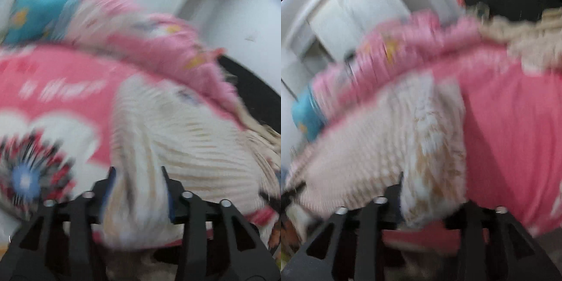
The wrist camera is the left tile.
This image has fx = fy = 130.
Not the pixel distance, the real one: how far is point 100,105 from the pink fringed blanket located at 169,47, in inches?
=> 16.7 in
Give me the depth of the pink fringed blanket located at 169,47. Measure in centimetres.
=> Somewhere near 44.8 cm.
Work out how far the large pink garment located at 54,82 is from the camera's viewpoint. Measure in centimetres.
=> Roughly 24.3 cm.
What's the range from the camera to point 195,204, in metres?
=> 0.067 m or so.
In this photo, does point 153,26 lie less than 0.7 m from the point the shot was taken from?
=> yes
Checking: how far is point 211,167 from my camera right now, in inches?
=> 7.6 in, roughly.
